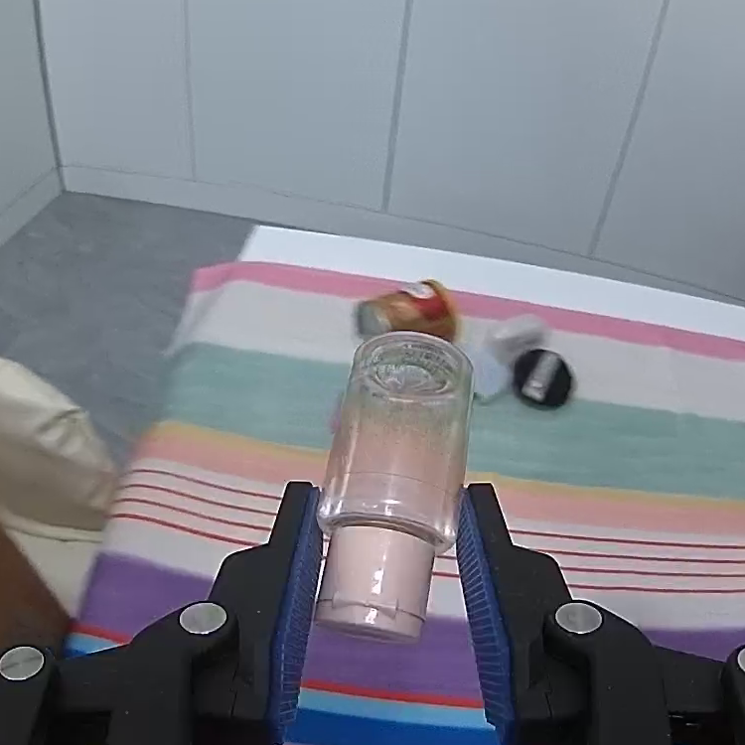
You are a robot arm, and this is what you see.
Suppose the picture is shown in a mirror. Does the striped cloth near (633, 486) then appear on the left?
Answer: yes
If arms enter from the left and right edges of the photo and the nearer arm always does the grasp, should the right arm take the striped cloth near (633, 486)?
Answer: yes
